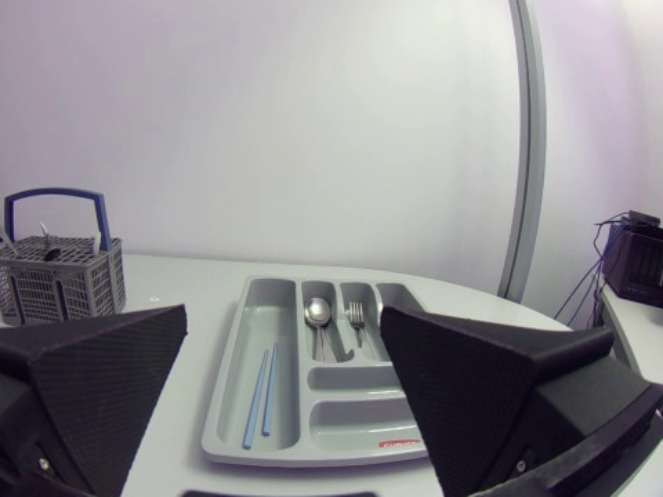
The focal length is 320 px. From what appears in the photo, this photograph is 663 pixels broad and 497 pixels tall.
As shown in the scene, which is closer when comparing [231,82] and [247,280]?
[247,280]

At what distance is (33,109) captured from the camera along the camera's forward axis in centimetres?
56.4

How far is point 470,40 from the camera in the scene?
72.3 cm

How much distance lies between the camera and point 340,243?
0.831 meters

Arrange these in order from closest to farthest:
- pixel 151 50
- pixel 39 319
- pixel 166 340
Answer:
pixel 166 340 → pixel 39 319 → pixel 151 50

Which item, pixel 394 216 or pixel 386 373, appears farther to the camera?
pixel 394 216

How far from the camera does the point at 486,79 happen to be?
2.504ft

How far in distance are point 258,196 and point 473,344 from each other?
0.750 m

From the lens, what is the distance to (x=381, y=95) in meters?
0.741

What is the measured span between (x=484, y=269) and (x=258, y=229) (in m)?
0.702

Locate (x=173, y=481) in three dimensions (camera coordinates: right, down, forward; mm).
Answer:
(-123, 201, 186)

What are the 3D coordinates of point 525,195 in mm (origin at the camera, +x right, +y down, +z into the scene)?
(456, -114, 623)

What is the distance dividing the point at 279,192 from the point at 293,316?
38.1 centimetres

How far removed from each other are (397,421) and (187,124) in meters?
0.763

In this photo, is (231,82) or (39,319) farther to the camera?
(231,82)

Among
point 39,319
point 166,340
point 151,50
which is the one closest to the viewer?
point 166,340

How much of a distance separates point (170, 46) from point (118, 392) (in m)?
0.872

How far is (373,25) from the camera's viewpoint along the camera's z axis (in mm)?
681

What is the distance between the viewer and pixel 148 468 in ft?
0.622

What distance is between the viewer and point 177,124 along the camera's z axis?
680 millimetres

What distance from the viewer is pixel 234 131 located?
27.99 inches

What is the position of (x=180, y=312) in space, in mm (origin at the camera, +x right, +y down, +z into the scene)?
(-47, 21, 90)

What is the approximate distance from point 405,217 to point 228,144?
1.644 feet
